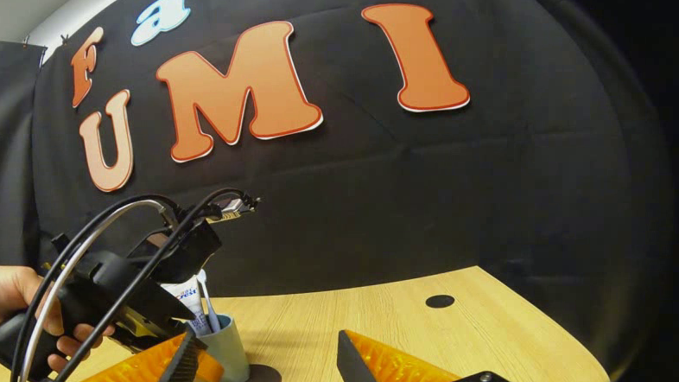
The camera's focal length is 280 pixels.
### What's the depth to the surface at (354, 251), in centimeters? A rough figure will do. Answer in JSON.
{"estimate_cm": 53}

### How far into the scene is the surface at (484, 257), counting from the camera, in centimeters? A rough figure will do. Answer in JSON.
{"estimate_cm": 51}

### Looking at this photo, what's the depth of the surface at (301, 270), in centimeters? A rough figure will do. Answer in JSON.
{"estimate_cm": 54}

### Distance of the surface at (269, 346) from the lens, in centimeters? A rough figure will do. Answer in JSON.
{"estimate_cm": 33}

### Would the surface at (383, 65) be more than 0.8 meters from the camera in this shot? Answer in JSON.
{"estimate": false}

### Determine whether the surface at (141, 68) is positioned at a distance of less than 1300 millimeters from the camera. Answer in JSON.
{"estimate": true}

